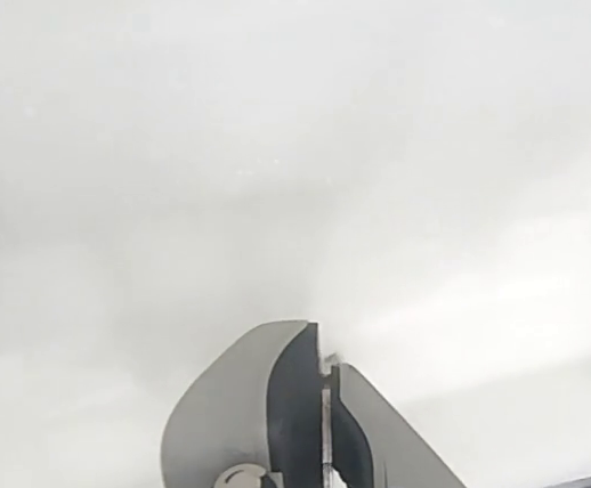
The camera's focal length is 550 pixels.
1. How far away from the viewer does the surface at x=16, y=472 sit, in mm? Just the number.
151
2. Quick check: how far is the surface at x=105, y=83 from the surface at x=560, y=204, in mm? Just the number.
106
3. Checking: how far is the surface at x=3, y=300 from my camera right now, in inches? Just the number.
4.6
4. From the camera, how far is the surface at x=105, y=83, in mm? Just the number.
98
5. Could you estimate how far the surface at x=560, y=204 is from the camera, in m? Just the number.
0.138
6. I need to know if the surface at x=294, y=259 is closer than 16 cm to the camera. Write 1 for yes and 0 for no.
1
